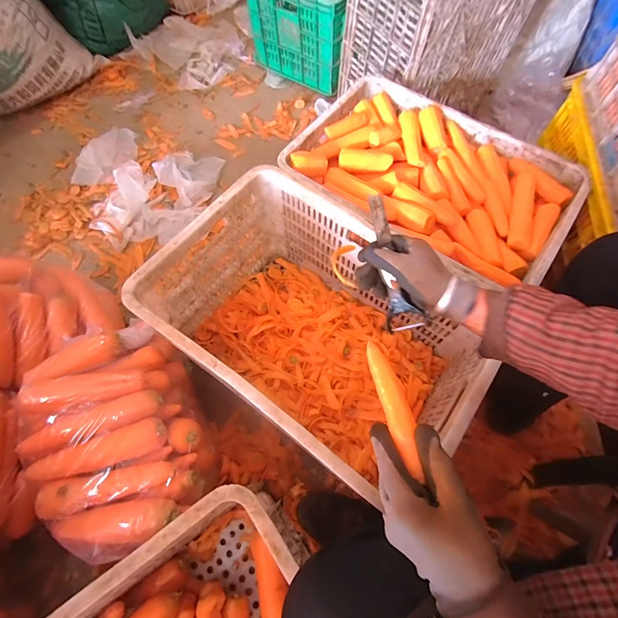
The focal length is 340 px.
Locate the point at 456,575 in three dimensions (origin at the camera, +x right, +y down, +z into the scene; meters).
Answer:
(0.106, 0.192, 0.239)

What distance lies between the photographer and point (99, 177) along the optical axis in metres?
0.971

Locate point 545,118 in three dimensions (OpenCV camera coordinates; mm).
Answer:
(683, -547, 971)

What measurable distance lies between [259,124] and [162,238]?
19.45 inches

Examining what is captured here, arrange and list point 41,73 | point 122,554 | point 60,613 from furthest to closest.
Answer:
point 41,73, point 122,554, point 60,613

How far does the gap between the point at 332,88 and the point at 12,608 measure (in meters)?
1.411

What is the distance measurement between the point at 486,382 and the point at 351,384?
26.2cm

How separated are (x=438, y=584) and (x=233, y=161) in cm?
105.9

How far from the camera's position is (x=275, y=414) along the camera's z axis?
1.463 feet

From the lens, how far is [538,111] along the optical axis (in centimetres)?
96.9

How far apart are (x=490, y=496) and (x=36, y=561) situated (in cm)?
83.2

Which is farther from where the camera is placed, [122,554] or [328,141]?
[328,141]

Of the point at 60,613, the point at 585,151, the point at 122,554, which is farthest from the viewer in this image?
the point at 585,151

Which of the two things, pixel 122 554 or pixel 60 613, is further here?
pixel 122 554

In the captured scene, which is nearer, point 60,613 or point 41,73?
point 60,613

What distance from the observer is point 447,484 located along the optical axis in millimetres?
268

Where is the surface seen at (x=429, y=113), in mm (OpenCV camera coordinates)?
(253, -409, 707)

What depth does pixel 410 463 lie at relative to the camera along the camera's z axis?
0.961 feet

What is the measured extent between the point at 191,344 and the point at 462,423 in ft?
1.273

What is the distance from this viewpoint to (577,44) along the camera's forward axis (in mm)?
1038

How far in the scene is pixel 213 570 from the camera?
0.595m

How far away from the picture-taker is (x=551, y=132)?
801mm

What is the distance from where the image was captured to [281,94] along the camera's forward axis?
1.124m
